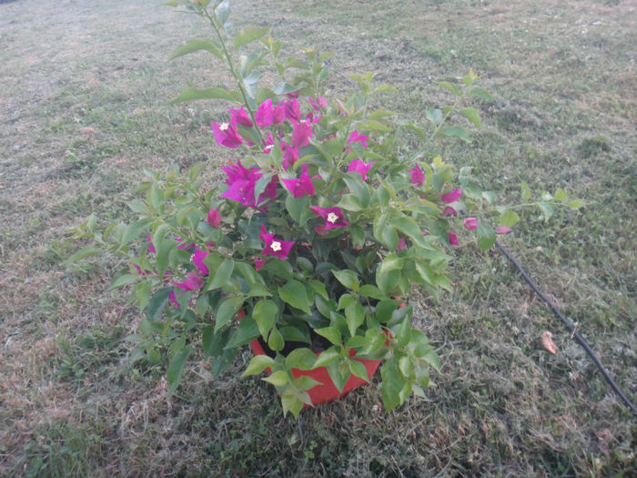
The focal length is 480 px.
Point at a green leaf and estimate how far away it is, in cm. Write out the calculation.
Position in the image: (207, 95)
Edges: (170, 102), (240, 95)
Span in the image = √((240 - 170)² + (102 - 95)²) = 70 px
True span ≈ 9.3 cm
Distance from the camera = focal length × true span / span in the image = 480 × 9.3 / 70 = 63.8 cm
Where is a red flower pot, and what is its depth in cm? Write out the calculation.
Position in the image: (324, 377)
Edges: (252, 351), (366, 382)
Span in the image = √((366 - 252)² + (382 - 351)²) = 118 px
True span ≈ 22.4 cm
Distance from the camera = focal length × true span / span in the image = 480 × 22.4 / 118 = 91.1 cm
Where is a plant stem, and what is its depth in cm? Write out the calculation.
Position in the image: (233, 71)
Edges: (205, 9), (264, 143)
Span in the image = √((264 - 205)² + (143 - 9)²) = 146 px
True span ≈ 19.0 cm
Distance from the camera = focal length × true span / span in the image = 480 × 19.0 / 146 = 62.5 cm
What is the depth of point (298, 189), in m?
0.66
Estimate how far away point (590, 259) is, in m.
1.26
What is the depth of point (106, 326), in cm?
119.8
